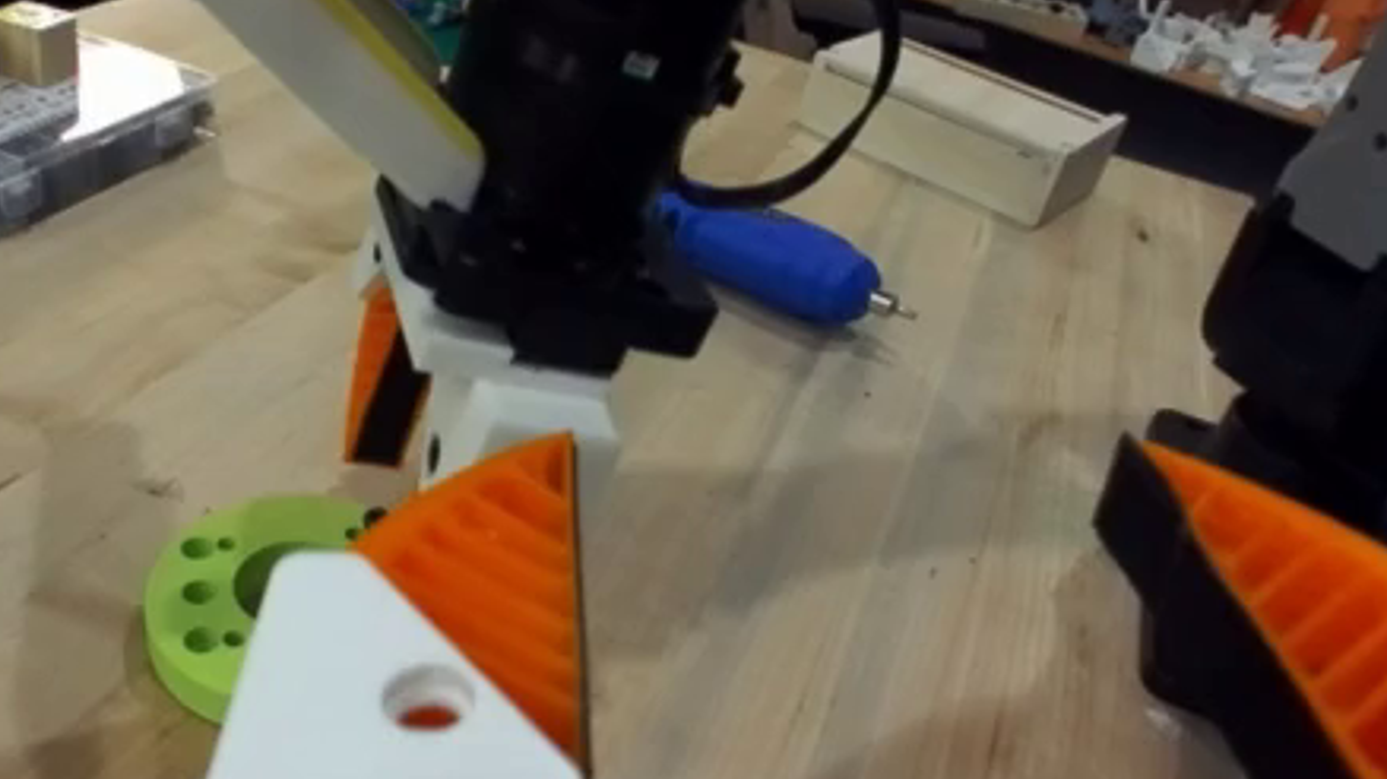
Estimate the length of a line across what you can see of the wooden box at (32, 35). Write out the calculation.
Actual size ≈ 3.9 cm
Opposite edges: (30, 4), (37, 82)
Size in the image = √((37 − 30)² + (82 − 4)²) = 78 px
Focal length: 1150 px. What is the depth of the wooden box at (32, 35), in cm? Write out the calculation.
Distance from the camera = focal length × actual size ÷ size in the image = 1150 × 3.9 ÷ 78 = 57.5 cm
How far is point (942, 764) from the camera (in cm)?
36.8
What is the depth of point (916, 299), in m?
0.63
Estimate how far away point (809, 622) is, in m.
0.41
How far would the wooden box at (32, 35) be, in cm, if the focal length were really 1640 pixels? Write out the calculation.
Distance from the camera = focal length × actual size ÷ size in the image = 1640 × 3.9 ÷ 78 = 82.0 cm
